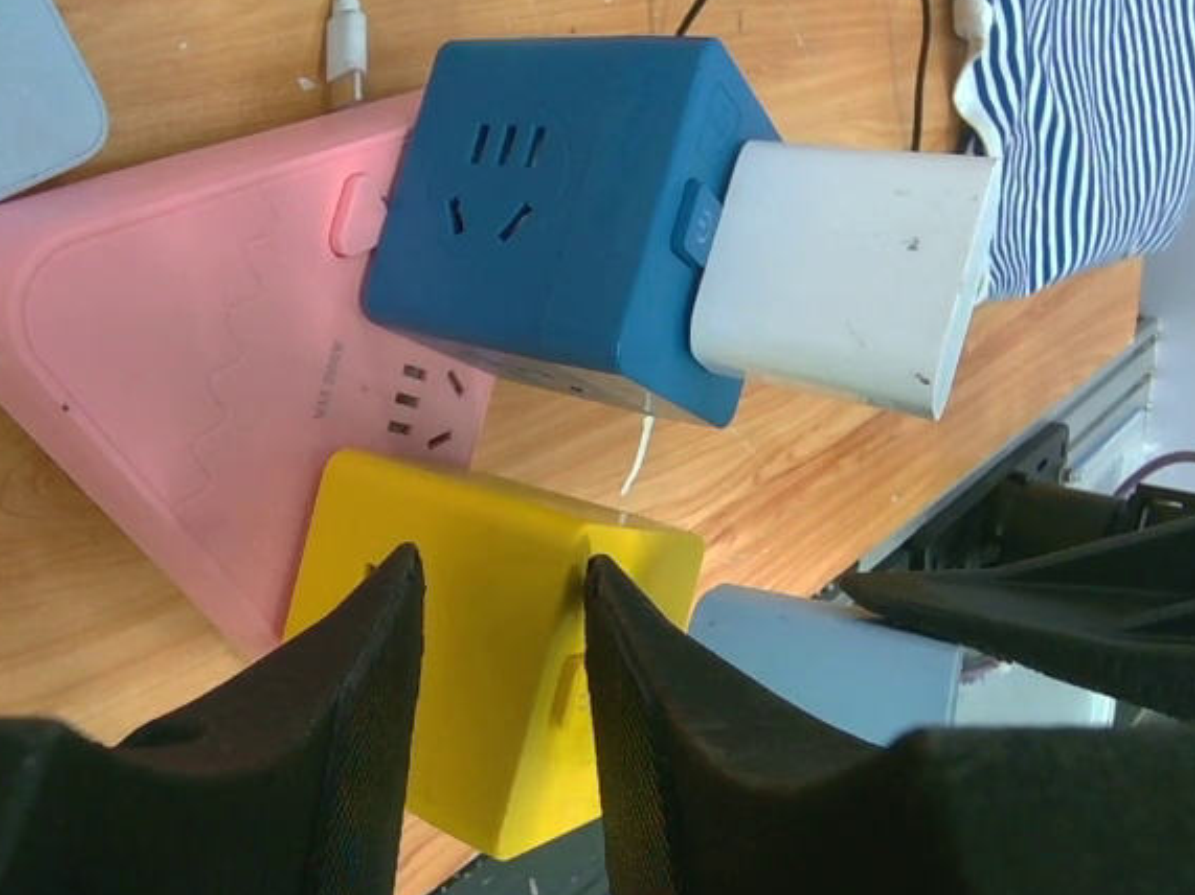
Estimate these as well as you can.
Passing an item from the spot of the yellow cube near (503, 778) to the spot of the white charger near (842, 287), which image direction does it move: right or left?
right
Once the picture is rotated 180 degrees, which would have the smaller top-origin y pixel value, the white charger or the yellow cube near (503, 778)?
the yellow cube
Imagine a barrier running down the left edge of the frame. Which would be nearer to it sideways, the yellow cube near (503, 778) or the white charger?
the yellow cube
